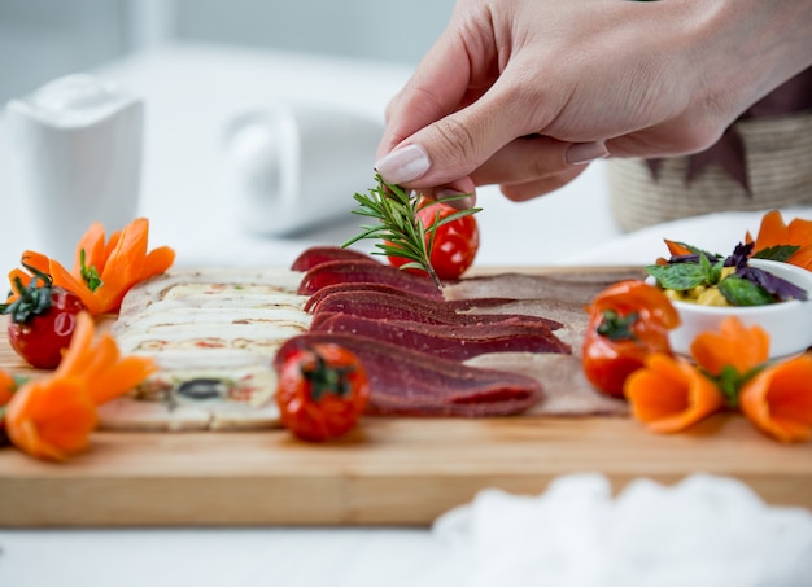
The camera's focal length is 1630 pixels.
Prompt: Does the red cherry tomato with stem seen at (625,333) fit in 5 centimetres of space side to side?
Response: yes

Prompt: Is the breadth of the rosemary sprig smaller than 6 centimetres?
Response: yes

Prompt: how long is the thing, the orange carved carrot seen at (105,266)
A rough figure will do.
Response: roughly 6 centimetres

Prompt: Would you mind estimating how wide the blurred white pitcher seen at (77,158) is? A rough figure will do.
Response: roughly 6 centimetres

